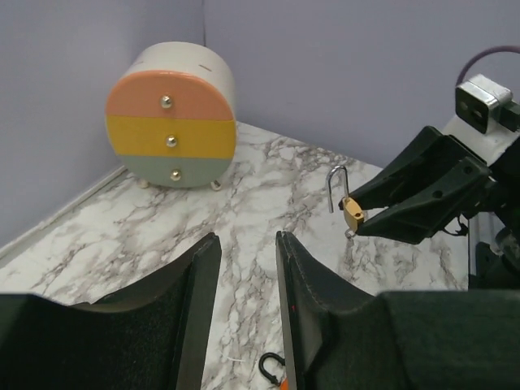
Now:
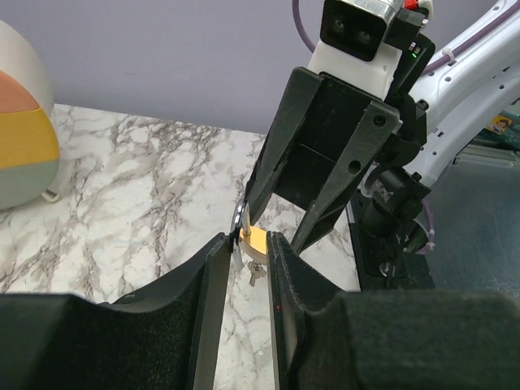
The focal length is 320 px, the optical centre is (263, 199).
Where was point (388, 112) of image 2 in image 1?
moved
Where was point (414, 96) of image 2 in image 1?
out of view
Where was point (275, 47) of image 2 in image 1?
[425, 95]
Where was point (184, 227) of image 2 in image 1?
[309, 234]
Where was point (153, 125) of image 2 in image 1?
[299, 147]
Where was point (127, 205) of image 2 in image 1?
[268, 205]
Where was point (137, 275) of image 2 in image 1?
[266, 261]
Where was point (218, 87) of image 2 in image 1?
[362, 124]
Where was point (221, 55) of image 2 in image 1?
[372, 97]
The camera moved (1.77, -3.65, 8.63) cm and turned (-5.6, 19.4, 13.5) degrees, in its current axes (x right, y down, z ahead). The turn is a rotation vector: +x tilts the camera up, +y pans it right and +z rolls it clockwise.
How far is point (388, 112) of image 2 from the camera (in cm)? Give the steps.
Same point in image 1: it moved, so can't triangulate
Estimated depth ≈ 19.9 cm
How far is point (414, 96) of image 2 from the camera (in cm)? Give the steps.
Same point in image 1: out of view, so can't triangulate
Estimated depth ≈ 34.2 cm
